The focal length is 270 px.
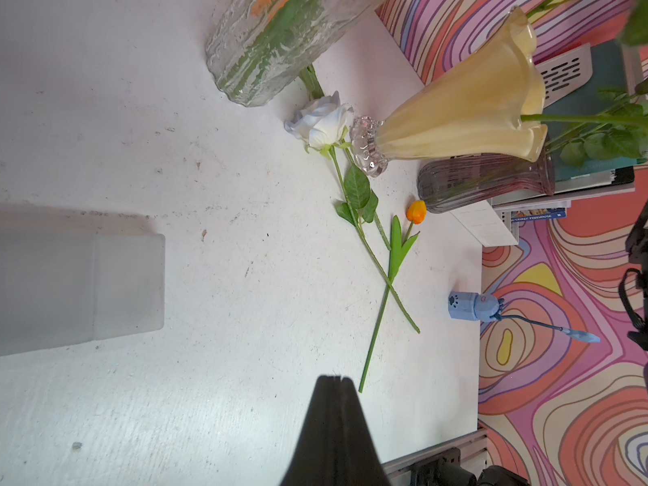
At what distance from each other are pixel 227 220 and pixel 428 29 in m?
0.560

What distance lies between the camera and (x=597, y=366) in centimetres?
61.2

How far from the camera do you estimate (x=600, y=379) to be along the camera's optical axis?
602 mm

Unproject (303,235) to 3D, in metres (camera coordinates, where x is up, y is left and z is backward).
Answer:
(0.009, 0.026, -0.343)

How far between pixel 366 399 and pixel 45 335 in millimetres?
372

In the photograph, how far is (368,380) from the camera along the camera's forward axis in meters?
0.415

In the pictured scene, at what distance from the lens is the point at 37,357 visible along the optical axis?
7.37 inches

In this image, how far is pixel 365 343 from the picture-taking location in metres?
0.414

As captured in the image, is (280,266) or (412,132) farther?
(412,132)

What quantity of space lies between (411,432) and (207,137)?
54.1 centimetres

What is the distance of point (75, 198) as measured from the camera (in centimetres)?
20.3

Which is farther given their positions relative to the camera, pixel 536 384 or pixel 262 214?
pixel 536 384

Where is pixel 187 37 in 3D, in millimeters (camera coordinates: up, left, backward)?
(185, 130, -262)

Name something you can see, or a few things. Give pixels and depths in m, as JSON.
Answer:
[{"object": "table", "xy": [237, 168], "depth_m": 0.289}]

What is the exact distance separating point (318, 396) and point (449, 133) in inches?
12.78

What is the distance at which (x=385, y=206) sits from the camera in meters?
0.470

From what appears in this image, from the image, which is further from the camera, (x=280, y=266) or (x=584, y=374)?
(x=584, y=374)

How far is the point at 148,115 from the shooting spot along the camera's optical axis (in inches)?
9.31
